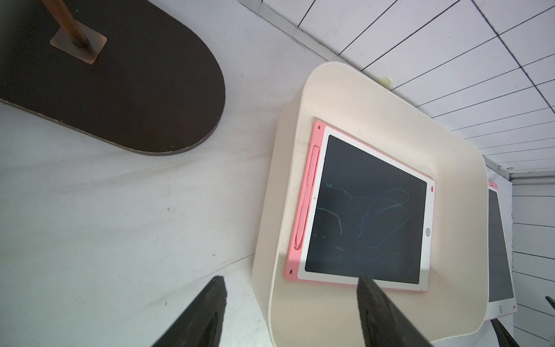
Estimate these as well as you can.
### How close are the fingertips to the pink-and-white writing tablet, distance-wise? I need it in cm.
20.9 centimeters

